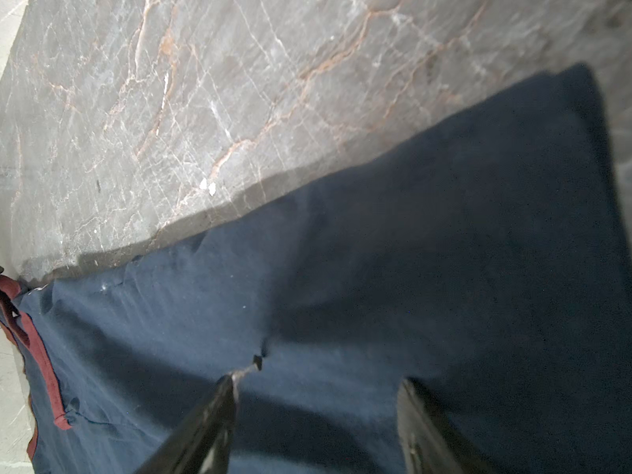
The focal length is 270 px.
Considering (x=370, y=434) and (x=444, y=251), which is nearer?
(x=444, y=251)

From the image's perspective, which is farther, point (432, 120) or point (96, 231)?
point (96, 231)

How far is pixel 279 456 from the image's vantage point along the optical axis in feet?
0.400

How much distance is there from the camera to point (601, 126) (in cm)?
6.2

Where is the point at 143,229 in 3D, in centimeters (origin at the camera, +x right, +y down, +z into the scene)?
(-11.5, -0.5, 18.0)

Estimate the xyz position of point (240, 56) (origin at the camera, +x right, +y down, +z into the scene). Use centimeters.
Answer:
(-3.3, -7.4, 11.7)

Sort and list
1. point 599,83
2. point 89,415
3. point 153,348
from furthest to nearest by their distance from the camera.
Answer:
point 89,415 → point 153,348 → point 599,83

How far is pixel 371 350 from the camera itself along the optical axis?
95 millimetres

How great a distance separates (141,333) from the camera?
0.594ft

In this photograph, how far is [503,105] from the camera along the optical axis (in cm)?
7.0

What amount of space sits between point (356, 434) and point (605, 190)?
11.2 cm

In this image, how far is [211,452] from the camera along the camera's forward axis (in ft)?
0.245

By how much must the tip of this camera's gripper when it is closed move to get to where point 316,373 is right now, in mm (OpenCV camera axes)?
(-1, 3, 17)

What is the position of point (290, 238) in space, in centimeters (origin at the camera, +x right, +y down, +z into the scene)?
(-1.1, 0.1, 11.0)

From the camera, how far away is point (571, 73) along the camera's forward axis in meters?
0.063

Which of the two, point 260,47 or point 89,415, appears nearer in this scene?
point 260,47

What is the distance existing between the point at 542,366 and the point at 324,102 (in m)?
0.104

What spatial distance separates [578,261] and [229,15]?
0.497ft

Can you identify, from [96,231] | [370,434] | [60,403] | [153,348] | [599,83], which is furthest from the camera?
[60,403]

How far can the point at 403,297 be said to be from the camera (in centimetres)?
8.9

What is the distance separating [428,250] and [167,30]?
0.166m

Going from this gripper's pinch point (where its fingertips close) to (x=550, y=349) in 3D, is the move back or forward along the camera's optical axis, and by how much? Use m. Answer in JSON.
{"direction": "back", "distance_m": 0.023}

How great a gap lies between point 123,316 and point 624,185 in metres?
0.251

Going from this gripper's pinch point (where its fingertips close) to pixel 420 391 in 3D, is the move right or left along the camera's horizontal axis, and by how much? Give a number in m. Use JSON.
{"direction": "right", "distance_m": 0.031}

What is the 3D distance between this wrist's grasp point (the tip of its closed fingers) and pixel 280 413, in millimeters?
46

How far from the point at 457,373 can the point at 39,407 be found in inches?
20.40

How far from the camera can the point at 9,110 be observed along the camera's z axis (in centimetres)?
29.8
